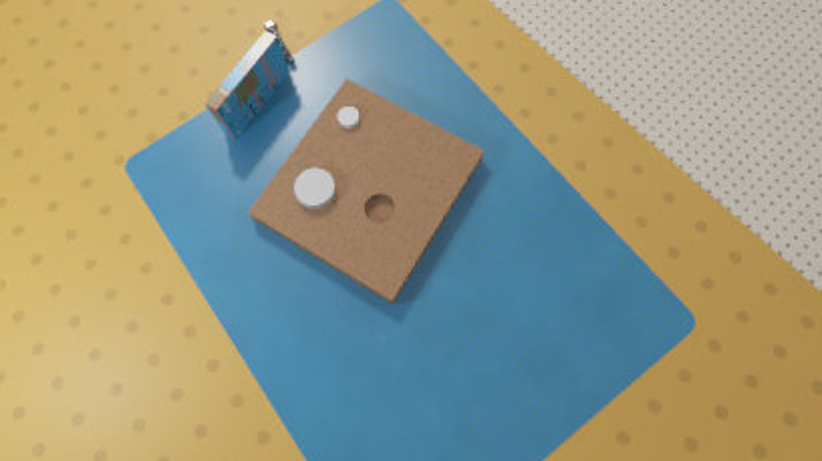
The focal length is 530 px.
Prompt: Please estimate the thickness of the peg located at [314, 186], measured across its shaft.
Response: around 4.4 centimetres

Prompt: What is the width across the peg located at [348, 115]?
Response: around 2.5 centimetres

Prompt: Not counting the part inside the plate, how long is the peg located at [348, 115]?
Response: around 0.8 centimetres

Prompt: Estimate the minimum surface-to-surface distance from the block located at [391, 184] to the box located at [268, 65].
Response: around 7.9 centimetres

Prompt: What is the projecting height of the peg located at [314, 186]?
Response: around 1.2 centimetres

